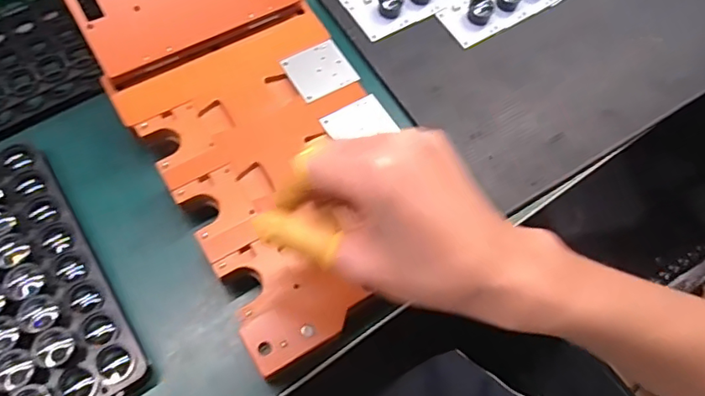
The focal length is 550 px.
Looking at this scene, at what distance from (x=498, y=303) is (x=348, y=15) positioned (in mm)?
313

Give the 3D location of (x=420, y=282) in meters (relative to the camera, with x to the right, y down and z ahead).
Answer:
(0.033, 0.041, 0.265)

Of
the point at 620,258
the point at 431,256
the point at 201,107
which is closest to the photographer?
the point at 431,256

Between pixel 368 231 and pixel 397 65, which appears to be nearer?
pixel 368 231

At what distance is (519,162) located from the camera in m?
0.442

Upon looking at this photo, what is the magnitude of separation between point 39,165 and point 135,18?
12.4 cm

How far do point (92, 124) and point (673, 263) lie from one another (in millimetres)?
936

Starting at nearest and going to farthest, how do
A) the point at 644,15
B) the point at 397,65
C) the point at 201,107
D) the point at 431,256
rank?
1. the point at 431,256
2. the point at 201,107
3. the point at 397,65
4. the point at 644,15

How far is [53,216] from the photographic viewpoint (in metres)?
0.378

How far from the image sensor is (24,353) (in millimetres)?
322

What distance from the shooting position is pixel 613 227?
98.3 cm

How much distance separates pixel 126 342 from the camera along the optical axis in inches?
13.50

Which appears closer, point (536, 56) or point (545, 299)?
point (545, 299)

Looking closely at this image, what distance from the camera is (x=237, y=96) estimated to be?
408mm

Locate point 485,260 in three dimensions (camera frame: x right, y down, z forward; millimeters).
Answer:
(63, 30, 259)

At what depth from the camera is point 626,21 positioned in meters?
0.515

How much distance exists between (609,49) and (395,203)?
35.5 cm

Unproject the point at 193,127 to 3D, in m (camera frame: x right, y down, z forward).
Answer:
(-0.114, -0.050, 0.395)

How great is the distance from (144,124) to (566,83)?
343 millimetres

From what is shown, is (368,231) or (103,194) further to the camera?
(103,194)

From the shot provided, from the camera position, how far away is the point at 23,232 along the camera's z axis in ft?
1.178

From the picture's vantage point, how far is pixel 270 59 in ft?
1.382

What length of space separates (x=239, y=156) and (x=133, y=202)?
3.55 inches
